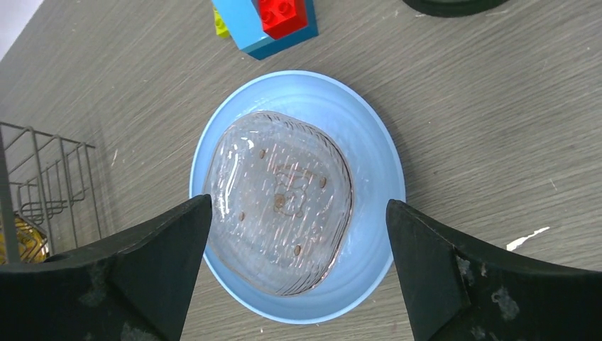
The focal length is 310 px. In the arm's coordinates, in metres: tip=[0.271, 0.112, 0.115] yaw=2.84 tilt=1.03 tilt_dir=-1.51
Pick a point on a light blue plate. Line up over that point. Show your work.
Light blue plate: pixel (373, 153)
Where the gripper would land: (361, 199)
Offset right in the image: about 0.010 m
Offset up in the image: about 0.034 m
Image right, in the arm's axes = (cos(yaw), sin(yaw)) = (cos(2.84), sin(2.84)) = (-0.955, 0.297)
Image up, in the arm's axes = (-sin(yaw), cos(yaw)) = (-0.297, -0.955)
Move = offset right * image right + offset up * image up = 0.010 * (-0.955, 0.297) + 0.034 * (-0.297, -0.955) = (-0.020, -0.029) m
New position = tip + move = (0.271, 0.112) + (-0.020, -0.029) = (0.251, 0.083) m
Distance to move = sqrt((-0.020)^2 + (-0.029)^2) = 0.035 m
Lined up before the move (within 0.02 m)? 0.035 >= 0.02, so no
